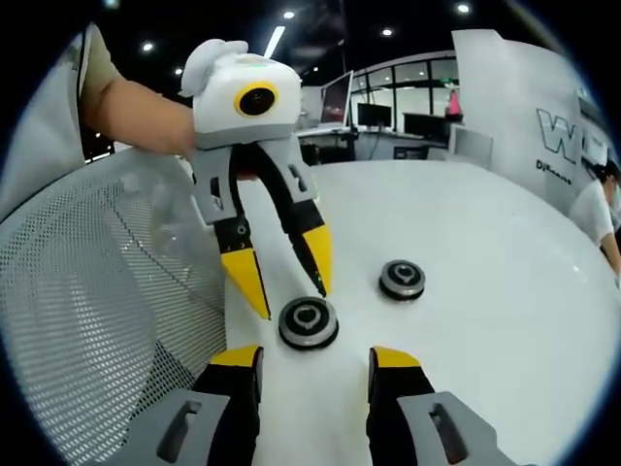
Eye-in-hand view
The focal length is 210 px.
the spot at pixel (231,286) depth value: 19.4 centimetres.
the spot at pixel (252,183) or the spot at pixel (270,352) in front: The spot at pixel (270,352).
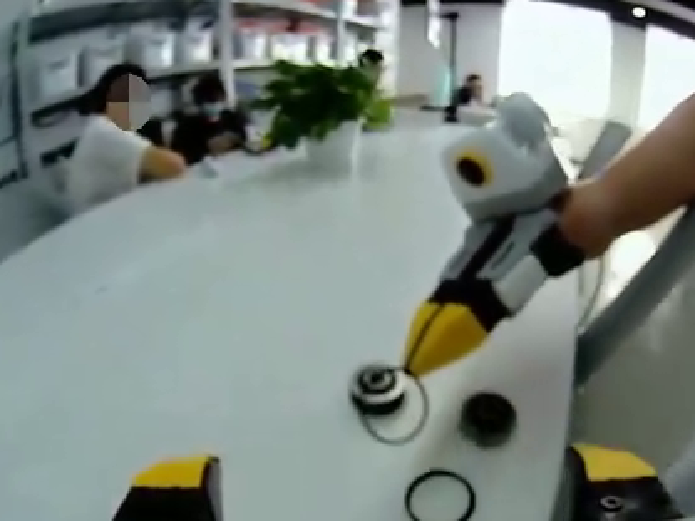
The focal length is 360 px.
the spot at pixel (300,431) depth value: 24.0 centimetres.
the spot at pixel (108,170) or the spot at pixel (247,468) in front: The spot at pixel (247,468).
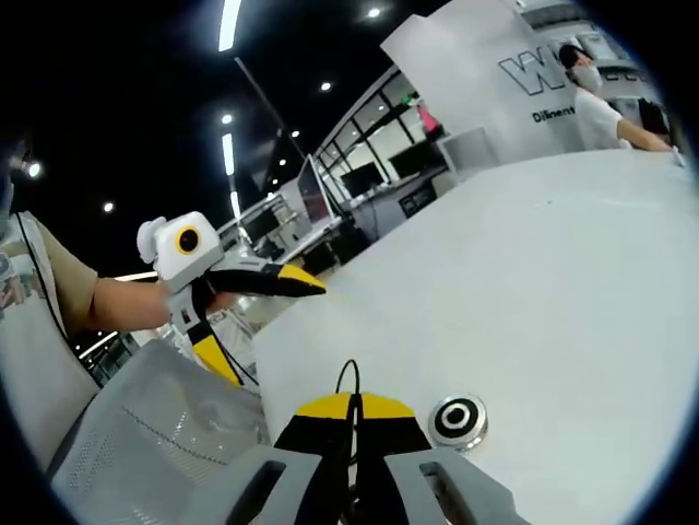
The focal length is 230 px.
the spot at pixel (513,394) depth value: 12.5 centimetres.
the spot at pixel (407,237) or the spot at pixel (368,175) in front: The spot at pixel (407,237).
